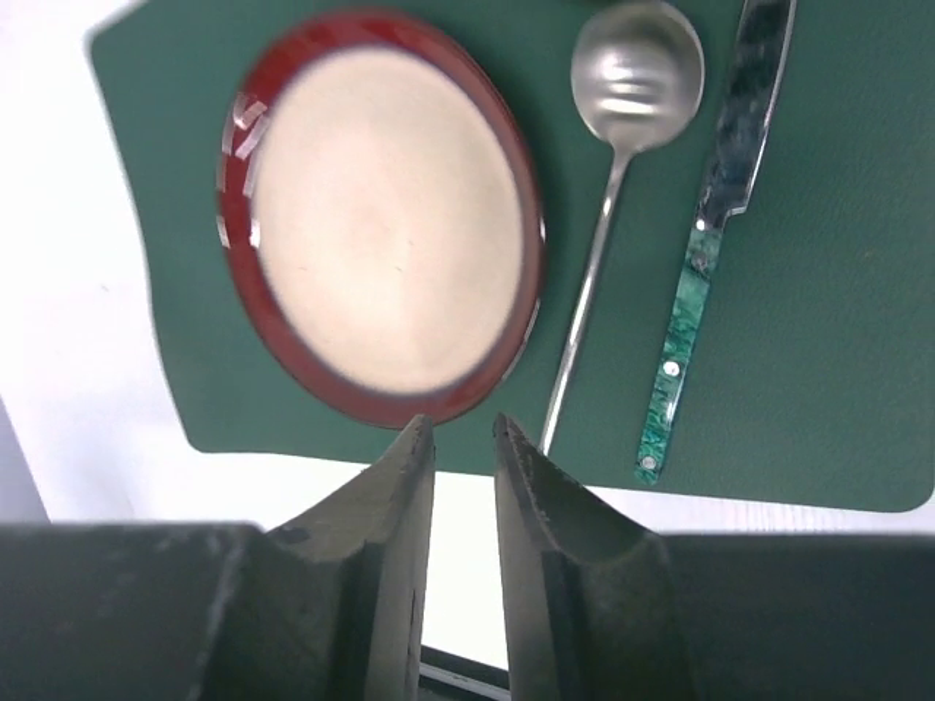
Query: To centre the green handle in a zoomed-in view, which direction should the view window pan, right or left?
Result: Right
Query: To centre the green handle, which direction would be productive to pan, right or left?
Result: Right
